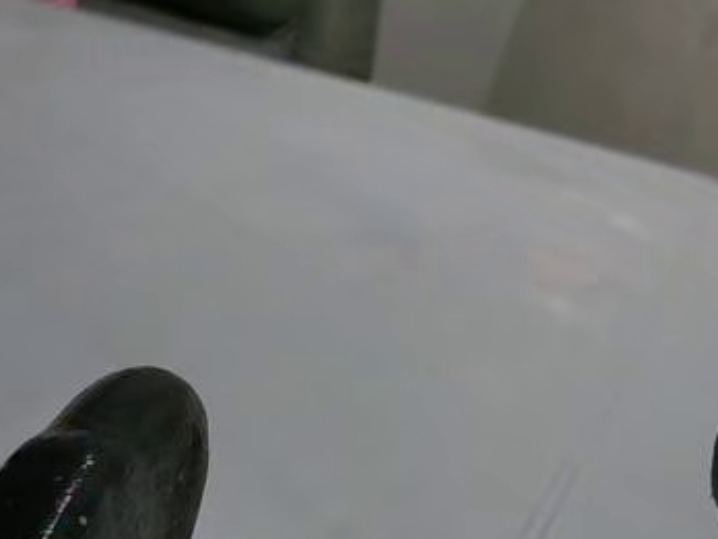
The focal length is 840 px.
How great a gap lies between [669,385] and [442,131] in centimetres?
40.2

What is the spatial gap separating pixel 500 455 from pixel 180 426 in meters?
0.183

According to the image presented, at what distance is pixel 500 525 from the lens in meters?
0.226

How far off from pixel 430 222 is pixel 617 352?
13.7 centimetres

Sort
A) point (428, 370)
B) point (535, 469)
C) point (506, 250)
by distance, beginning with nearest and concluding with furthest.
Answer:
point (535, 469) → point (428, 370) → point (506, 250)

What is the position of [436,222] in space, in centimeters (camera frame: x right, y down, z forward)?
(4.3, -2.5, 46.5)

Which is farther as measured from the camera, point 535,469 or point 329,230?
point 329,230

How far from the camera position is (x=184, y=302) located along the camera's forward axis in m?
0.297

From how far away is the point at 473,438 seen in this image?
0.264 meters

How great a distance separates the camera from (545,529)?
0.230 m

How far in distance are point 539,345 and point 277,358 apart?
12.5 cm

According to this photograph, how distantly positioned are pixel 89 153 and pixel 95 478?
0.360 meters

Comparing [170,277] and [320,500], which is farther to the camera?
[170,277]

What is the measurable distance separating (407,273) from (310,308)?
76mm

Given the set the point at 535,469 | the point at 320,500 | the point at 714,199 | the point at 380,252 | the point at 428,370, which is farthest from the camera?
the point at 714,199

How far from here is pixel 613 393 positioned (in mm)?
326

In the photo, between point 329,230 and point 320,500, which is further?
point 329,230

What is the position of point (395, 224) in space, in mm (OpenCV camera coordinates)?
(20, -23, 442)

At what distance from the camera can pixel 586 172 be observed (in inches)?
29.08

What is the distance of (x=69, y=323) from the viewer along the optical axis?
0.862 feet

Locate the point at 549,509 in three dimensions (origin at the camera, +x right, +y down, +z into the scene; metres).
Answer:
(0.057, 0.071, 0.240)

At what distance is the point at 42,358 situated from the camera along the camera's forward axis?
0.241 meters

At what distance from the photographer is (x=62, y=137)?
42.0 cm
